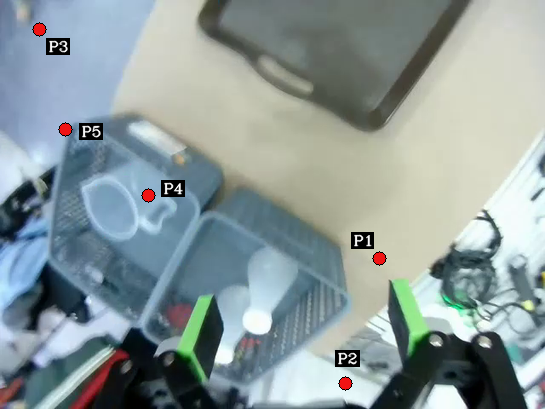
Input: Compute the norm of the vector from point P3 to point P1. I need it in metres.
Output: Close to 2.13 m.
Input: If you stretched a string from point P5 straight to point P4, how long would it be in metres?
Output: ~1.61 m
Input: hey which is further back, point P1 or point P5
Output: That would be point P5.
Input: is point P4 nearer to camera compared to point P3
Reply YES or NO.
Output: YES
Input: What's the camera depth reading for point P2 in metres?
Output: 1.69 m.
